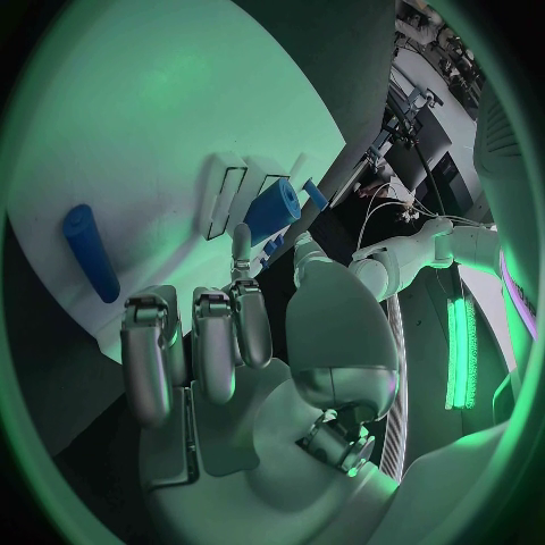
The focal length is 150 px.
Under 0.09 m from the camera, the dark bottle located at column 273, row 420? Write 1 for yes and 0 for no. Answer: I can't see the dark bottle here.
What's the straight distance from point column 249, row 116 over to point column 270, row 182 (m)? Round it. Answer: I get 0.05 m.
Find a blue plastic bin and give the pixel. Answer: I don't see a blue plastic bin.
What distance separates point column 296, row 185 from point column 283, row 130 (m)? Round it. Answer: 0.09 m
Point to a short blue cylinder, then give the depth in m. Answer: column 274, row 208, 0.12 m
